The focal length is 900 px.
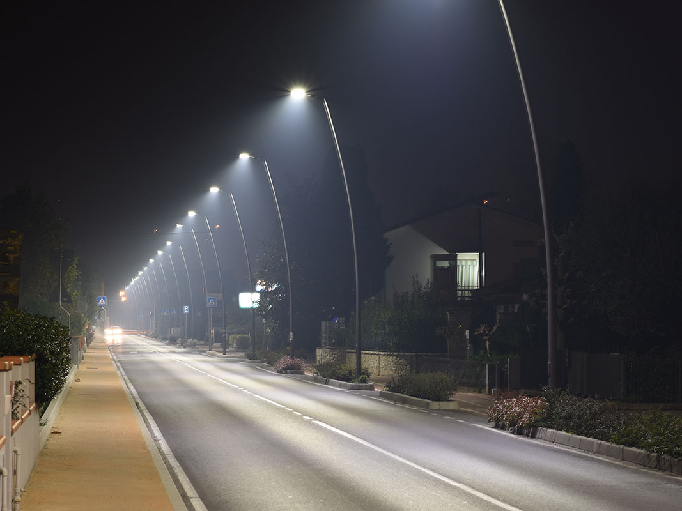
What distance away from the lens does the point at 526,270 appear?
5800 centimetres

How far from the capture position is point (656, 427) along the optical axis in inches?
594

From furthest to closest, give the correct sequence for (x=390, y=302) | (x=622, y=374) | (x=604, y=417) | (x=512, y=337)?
(x=390, y=302) → (x=512, y=337) → (x=622, y=374) → (x=604, y=417)

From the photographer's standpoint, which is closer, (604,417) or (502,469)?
(502,469)

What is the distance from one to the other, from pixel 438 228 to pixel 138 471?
52.2 meters

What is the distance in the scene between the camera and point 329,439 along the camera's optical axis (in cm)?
1794

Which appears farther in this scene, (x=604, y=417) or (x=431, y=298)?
(x=431, y=298)

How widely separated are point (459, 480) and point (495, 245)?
165 ft

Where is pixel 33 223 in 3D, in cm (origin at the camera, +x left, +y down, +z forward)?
(1474, -152, 4297)

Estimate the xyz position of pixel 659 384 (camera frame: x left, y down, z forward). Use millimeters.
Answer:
(-8587, 3492, 24169)

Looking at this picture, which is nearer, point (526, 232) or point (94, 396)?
point (94, 396)

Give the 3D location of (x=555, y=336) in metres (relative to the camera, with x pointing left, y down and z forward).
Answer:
(-4.89, 1.84, 20.40)

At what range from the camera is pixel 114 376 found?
3897 centimetres

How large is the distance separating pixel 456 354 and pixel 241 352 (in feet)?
137

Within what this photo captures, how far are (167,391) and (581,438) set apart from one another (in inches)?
746

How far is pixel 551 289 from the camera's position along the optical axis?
68.3 ft

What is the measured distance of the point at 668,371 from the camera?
79.4 feet

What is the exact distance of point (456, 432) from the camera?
1934 cm

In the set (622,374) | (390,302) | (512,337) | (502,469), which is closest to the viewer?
(502,469)

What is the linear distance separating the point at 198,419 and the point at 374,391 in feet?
37.0

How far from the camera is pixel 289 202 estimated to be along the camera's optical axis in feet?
211

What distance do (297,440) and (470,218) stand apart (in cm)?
4699

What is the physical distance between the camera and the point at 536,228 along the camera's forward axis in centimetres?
6334
